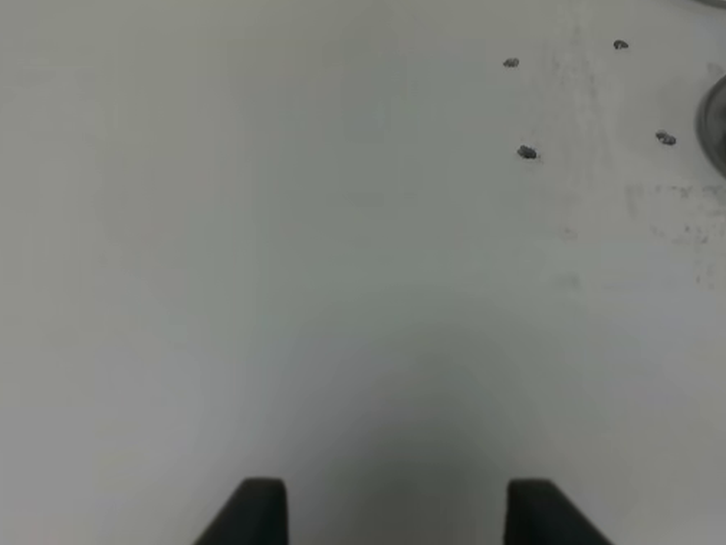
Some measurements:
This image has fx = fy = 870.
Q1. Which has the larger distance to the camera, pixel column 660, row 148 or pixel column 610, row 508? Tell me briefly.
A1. Pixel column 660, row 148.

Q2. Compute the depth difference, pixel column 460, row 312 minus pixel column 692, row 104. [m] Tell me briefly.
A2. Just about -0.072 m.

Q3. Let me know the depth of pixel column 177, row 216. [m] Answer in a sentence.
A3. Pixel column 177, row 216 sits about 0.414 m away.

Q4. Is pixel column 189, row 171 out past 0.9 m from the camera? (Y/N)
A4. N

